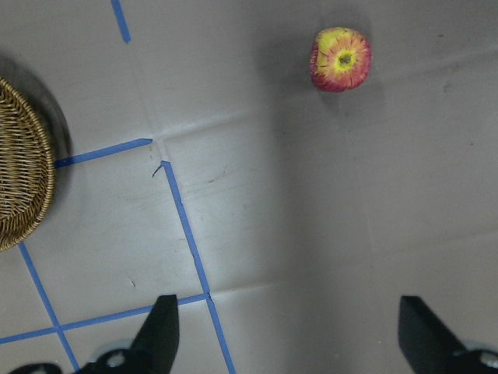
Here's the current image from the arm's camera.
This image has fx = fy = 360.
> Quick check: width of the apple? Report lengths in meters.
The apple: about 0.063 m.
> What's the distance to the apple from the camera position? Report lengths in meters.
0.385 m, roughly.
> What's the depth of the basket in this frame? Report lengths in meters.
Roughly 0.474 m from the viewpoint.
